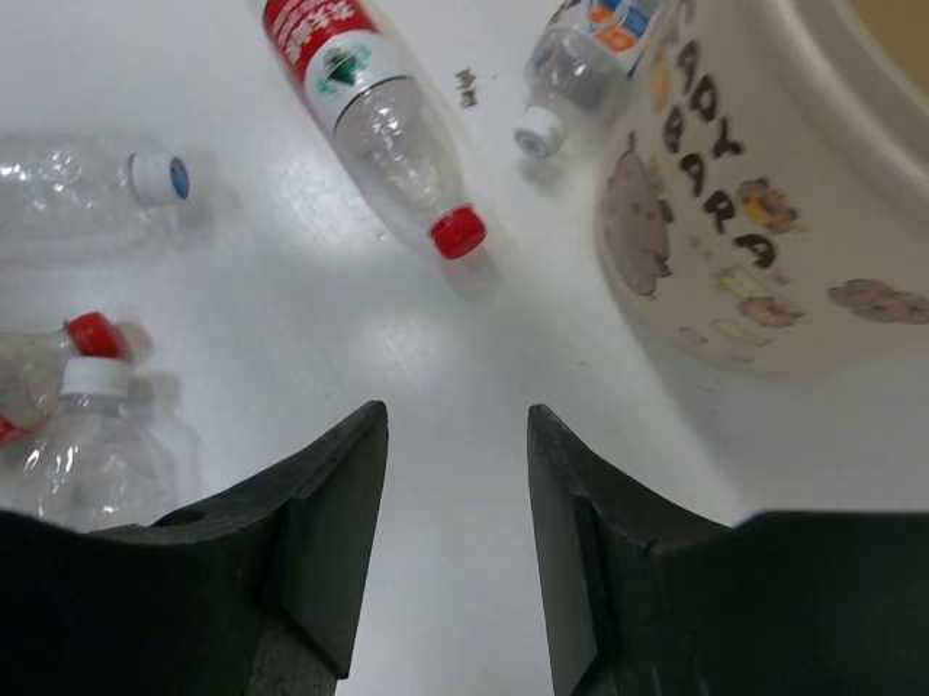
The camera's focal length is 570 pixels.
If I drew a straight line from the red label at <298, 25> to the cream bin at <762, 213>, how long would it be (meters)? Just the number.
0.29
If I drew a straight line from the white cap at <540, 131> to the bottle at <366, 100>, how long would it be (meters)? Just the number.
0.10
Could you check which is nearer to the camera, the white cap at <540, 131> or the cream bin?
cream bin
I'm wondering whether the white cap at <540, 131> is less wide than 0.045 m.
yep
